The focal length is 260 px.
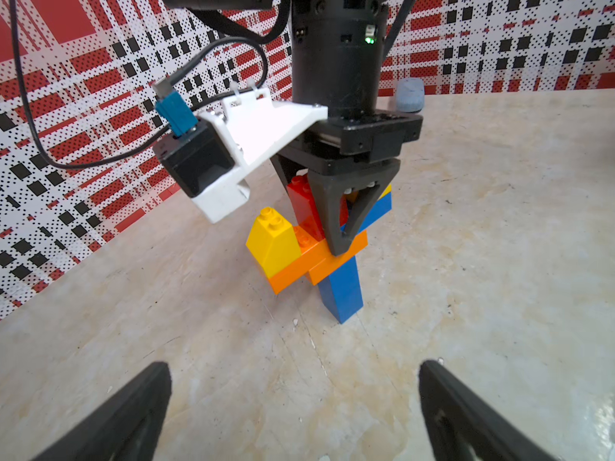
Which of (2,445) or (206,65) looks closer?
(2,445)

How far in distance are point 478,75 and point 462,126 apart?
0.242 meters

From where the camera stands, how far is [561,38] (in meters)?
0.538

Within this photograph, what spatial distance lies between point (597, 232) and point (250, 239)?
35.9 cm

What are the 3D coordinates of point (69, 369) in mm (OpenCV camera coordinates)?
(-302, 165, 310)

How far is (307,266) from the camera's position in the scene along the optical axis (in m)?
0.199

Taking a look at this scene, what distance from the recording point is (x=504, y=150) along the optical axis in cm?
42.6

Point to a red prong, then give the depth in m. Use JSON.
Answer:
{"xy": [300, 203], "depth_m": 0.200}

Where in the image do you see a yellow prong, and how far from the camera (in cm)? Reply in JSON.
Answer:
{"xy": [272, 239], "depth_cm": 17.1}

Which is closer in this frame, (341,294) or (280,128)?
(280,128)

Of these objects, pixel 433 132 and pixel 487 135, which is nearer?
pixel 487 135

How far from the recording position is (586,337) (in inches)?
8.86

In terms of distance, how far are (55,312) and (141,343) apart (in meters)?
0.212

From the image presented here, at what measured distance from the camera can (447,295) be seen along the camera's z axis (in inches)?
10.85

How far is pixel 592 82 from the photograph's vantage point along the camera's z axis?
549 mm

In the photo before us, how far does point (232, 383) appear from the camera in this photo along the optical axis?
257mm

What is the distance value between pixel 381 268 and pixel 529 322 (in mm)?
136

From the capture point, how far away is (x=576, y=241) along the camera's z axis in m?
0.287

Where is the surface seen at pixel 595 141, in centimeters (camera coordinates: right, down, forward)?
(40.8, -11.9, 39.3)

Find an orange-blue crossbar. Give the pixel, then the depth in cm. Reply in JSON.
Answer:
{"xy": [317, 259], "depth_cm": 20.3}
